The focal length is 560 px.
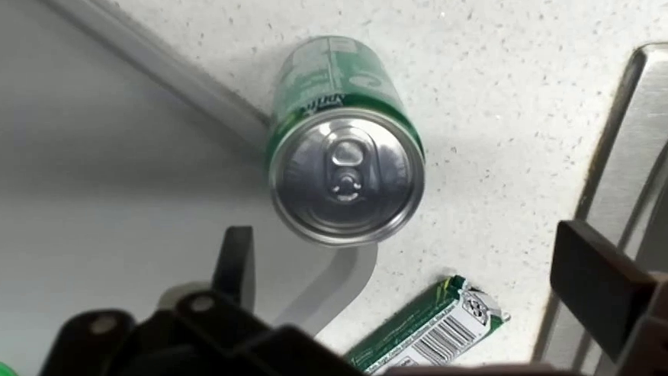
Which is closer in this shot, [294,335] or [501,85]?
[294,335]

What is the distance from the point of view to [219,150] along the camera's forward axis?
293 millimetres

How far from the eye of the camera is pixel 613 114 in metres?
0.301

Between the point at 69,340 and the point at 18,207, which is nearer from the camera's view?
the point at 69,340

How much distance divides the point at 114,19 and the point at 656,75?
263 mm

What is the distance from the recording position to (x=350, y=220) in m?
0.198

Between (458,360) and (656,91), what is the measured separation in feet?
0.672

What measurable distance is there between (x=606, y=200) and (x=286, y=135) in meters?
0.223

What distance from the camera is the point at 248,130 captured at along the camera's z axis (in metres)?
0.272

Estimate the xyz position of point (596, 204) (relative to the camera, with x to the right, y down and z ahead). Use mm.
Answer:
(149, 9, 327)

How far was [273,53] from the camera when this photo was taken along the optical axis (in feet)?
0.895

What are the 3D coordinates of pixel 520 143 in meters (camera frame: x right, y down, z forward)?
(0.100, -0.024, 0.306)

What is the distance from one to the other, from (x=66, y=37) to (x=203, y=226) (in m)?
0.122

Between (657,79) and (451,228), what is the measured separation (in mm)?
128

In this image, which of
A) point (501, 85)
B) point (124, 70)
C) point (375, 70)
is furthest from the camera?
point (501, 85)

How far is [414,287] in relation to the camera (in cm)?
35.0

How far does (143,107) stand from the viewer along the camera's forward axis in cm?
27.9

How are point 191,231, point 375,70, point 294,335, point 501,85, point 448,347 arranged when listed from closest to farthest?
point 294,335, point 375,70, point 501,85, point 191,231, point 448,347

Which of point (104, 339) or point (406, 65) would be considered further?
point (406, 65)

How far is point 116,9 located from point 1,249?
161 millimetres

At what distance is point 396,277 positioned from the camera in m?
0.346

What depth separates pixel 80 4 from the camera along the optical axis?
0.775ft

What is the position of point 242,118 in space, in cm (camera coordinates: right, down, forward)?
(-4.5, -3.4, 26.8)
